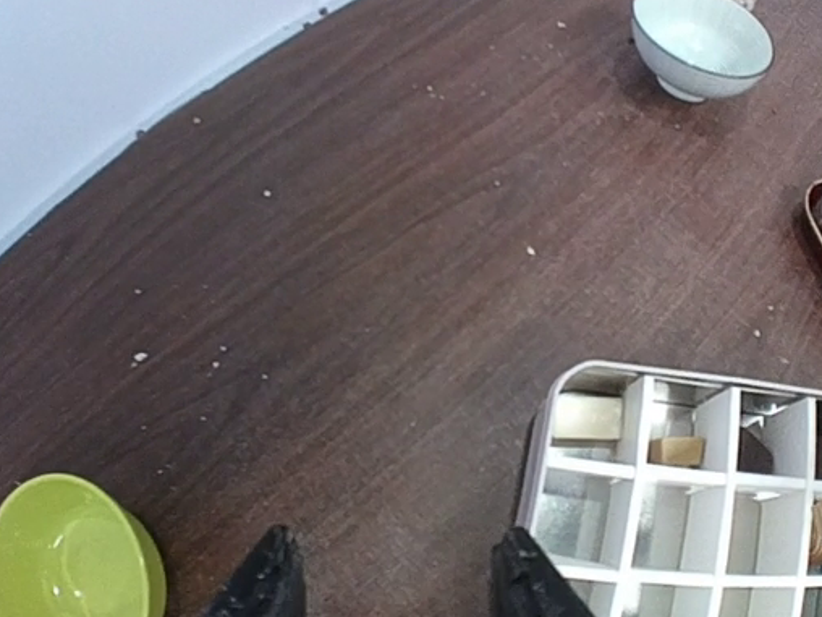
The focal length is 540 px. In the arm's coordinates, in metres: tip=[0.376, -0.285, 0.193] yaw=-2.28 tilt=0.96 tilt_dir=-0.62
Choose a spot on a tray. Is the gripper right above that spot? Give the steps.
Tray: at (680, 554)
Where the gripper would land: (439, 554)
Offset right in the image: about 0.123 m
Offset up in the image: about -0.012 m
Image right, in the arm's axes = (cos(yaw), sin(yaw)) = (cos(-2.28), sin(-2.28)) = (-0.651, -0.759)
Image up, in the arm's axes = (-sin(yaw), cos(yaw)) = (0.759, -0.651)
Move = offset right * image right + offset up * image up = 0.123 * (-0.651, -0.759) + (-0.012) * (0.759, -0.651) = (-0.089, -0.086) m
Goal = tip + move = (0.376, -0.285) + (-0.089, -0.086) = (0.287, -0.371) m
Distance to move = sqrt((-0.089)^2 + (-0.086)^2) = 0.124 m
Lined up (within 0.02 m)? 0.124 >= 0.02, so no
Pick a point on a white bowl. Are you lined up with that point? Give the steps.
White bowl: at (706, 47)
Where the gripper would land: (439, 554)
Offset right in the image: about 0.229 m
Offset up in the image: about 0.334 m
Image right, in the arm's axes = (cos(yaw), sin(yaw)) = (cos(-2.28), sin(-2.28)) = (-0.651, -0.759)
Image up, in the arm's axes = (-sin(yaw), cos(yaw)) = (0.759, -0.651)
Move = offset right * image right + offset up * image up = 0.229 * (-0.651, -0.759) + 0.334 * (0.759, -0.651) = (0.104, -0.391) m
Goal = tip + move = (0.376, -0.285) + (0.104, -0.391) = (0.480, -0.676) m
Distance to move = sqrt(0.104^2 + (-0.391)^2) = 0.405 m
Lined up (within 0.02 m)? 0.405 >= 0.02, so no
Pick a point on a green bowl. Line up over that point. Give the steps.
Green bowl: at (73, 565)
Where the gripper would land: (439, 554)
Offset right in the image: about -0.211 m
Offset up in the image: about -0.026 m
Image right, in the arm's axes = (cos(yaw), sin(yaw)) = (cos(-2.28), sin(-2.28)) = (-0.651, -0.759)
Image up, in the arm's axes = (-sin(yaw), cos(yaw)) = (0.759, -0.651)
Move = offset right * image right + offset up * image up = -0.211 * (-0.651, -0.759) + (-0.026) * (0.759, -0.651) = (0.118, 0.177) m
Goal = tip + move = (0.376, -0.285) + (0.118, 0.177) = (0.494, -0.108) m
Distance to move = sqrt(0.118^2 + 0.177^2) = 0.213 m
Lined up already (within 0.02 m)? 0.213 >= 0.02, so no
